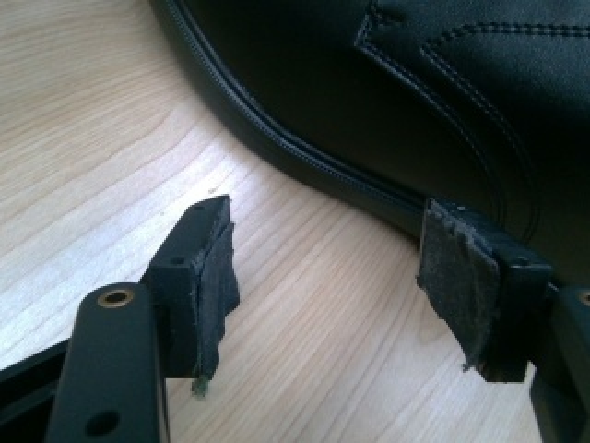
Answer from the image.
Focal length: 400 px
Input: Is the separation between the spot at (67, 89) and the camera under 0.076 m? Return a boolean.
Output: False
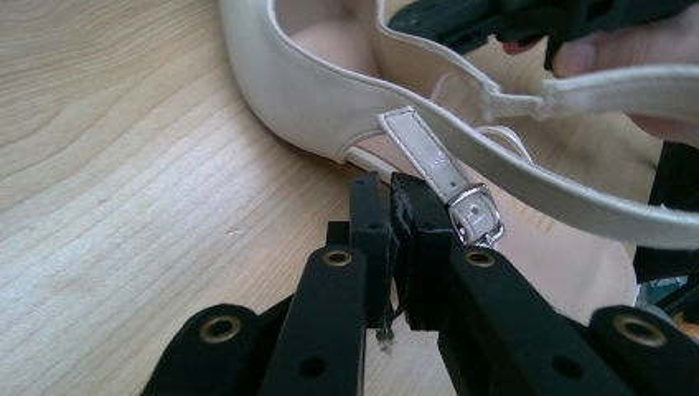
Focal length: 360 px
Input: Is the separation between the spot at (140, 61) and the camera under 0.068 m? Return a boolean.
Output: False
